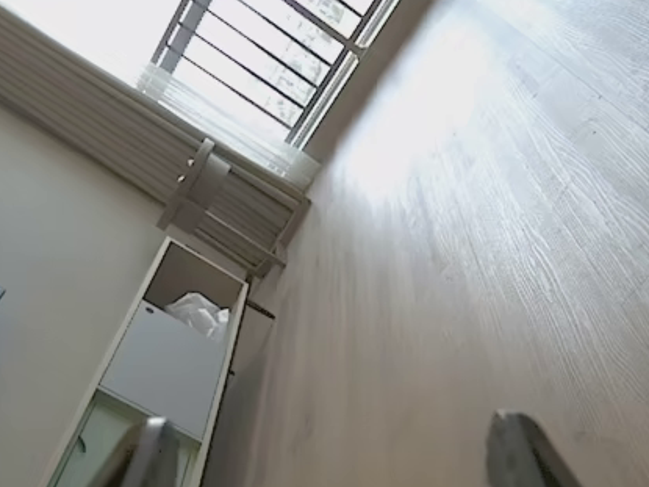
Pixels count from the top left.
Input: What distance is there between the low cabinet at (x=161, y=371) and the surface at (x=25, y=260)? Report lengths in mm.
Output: 921 mm
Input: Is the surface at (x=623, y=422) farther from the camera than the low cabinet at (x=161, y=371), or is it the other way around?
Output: the low cabinet at (x=161, y=371)
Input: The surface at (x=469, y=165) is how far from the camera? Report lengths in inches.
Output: 71.7 in
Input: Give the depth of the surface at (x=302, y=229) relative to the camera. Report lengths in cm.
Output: 333.7 cm
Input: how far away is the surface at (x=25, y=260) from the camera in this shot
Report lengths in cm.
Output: 280.4 cm
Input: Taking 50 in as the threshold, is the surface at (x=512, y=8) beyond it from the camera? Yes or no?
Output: yes
